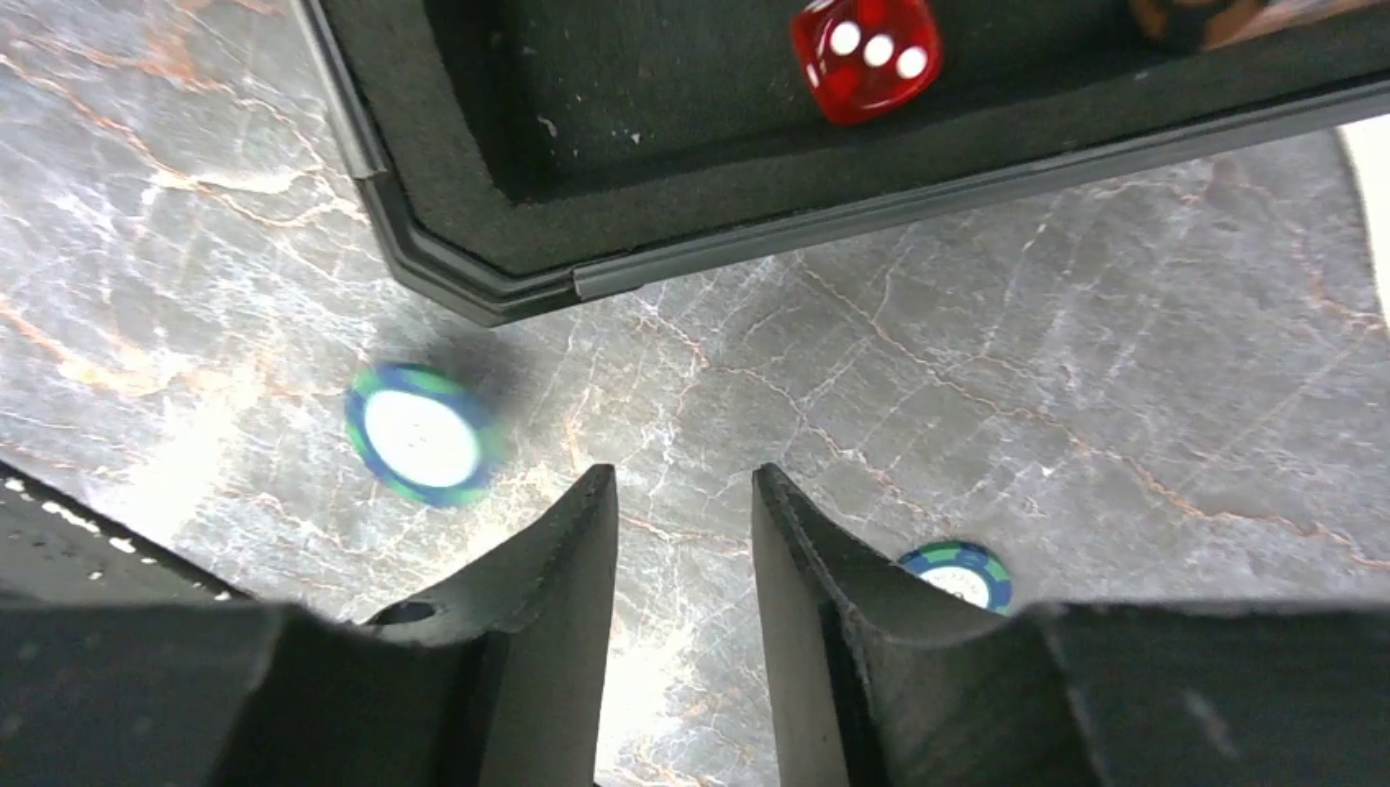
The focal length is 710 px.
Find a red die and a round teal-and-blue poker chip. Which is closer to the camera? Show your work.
Red die: pixel (866, 41), depth ≈ 10.2 cm
Round teal-and-blue poker chip: pixel (422, 433), depth ≈ 19.5 cm
Comparison: 10.2 < 19.5
Closer: red die
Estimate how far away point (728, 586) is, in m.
0.217
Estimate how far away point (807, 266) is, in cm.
17.3
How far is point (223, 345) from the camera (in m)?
0.186
